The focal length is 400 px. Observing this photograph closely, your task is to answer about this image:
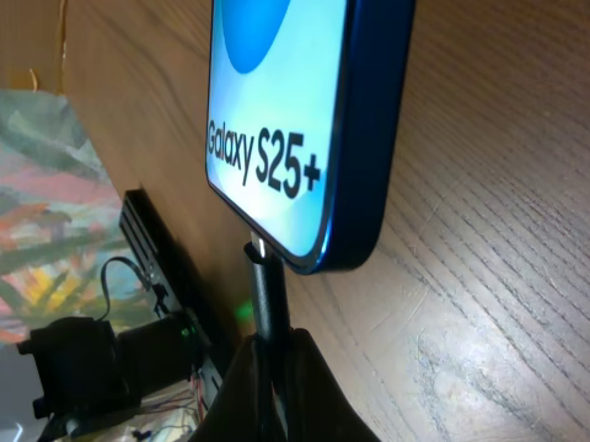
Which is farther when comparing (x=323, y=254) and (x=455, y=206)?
(x=455, y=206)

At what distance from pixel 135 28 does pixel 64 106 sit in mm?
389

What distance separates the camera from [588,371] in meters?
0.175

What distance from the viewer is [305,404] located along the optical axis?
65mm

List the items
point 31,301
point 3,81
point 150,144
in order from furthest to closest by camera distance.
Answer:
1. point 31,301
2. point 3,81
3. point 150,144

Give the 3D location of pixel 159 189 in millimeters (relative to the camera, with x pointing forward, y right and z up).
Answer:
(443, -155, 36)

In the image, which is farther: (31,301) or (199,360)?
(31,301)

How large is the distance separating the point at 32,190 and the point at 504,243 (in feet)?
2.964

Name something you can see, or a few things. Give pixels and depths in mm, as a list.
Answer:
- charger (267,295): 85 mm

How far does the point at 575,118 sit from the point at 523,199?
1.47 inches

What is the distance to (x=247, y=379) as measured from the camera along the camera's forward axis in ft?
0.238

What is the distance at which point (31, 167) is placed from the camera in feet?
2.521

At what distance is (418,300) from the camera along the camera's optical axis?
0.227 metres

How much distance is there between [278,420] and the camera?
0.062 m

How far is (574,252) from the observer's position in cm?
17.2

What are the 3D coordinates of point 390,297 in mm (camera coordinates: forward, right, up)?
(241, 56, -45)

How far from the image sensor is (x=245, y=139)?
0.265ft

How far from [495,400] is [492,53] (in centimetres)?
16.5
